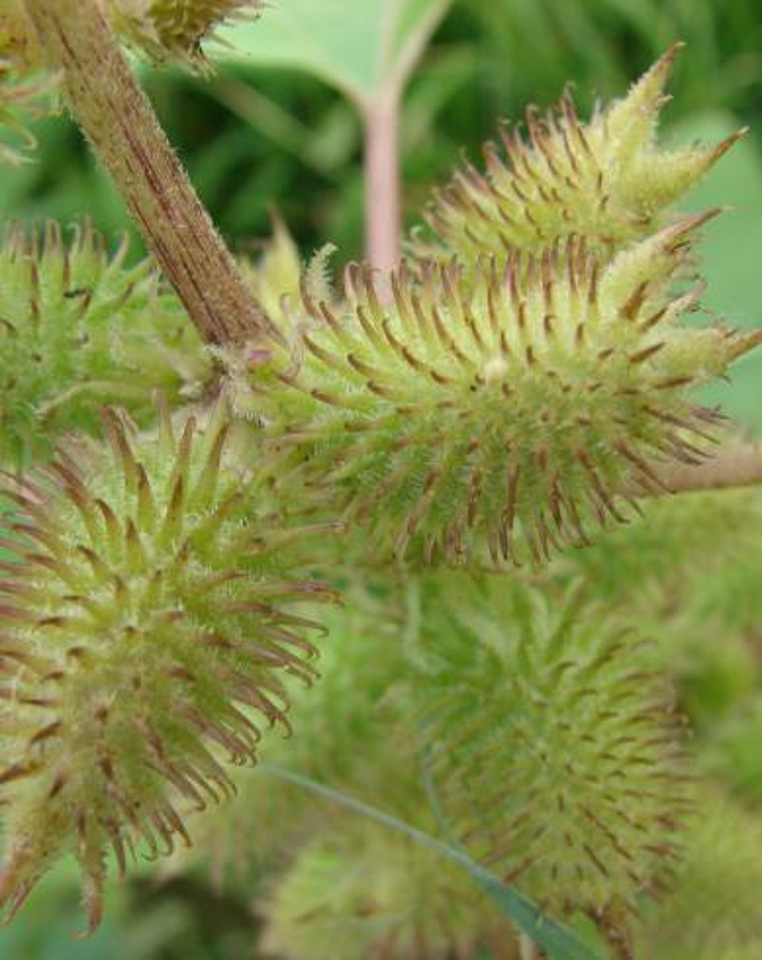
- gripper opening for the cocklebur bur near (488,400): 0.015 metres.
- the cocklebur bur near (488,400) tip-to-tip length: 0.024 metres.
- the cocklebur bur near (488,400) depth (from camera): 0.113 metres.
